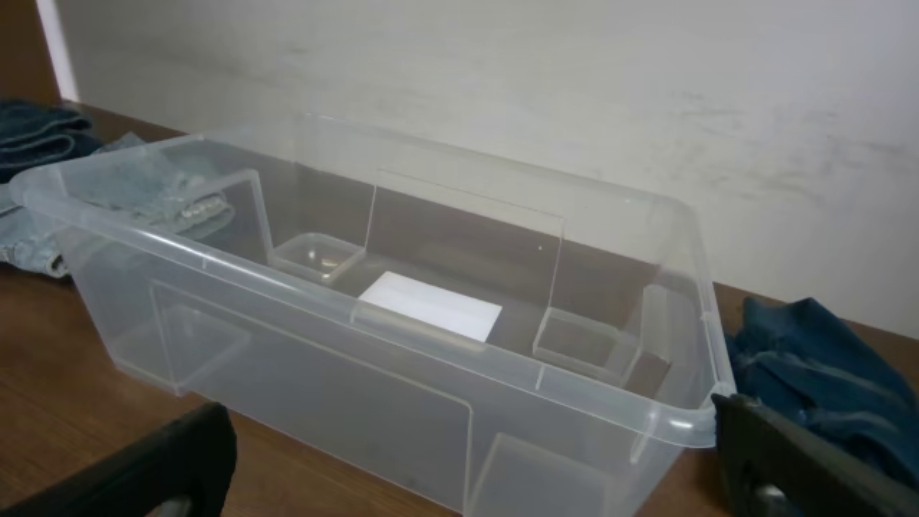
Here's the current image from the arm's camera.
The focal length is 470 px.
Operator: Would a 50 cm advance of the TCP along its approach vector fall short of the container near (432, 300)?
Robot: No.
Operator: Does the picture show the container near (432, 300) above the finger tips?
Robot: Yes.
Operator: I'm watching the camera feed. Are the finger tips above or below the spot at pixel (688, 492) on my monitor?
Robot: Above.
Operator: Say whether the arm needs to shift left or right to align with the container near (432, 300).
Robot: Left.
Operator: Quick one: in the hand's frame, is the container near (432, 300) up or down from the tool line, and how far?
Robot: 15.1 cm down.
